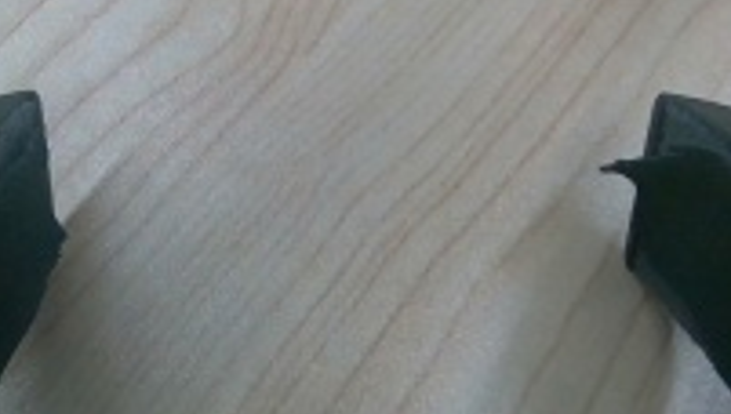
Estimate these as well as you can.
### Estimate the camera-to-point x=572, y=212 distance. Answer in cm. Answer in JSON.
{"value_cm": 10.8}

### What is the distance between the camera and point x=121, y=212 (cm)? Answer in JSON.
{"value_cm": 10.1}

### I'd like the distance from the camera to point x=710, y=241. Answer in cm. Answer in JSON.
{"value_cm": 8.2}

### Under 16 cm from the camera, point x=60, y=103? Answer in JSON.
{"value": true}

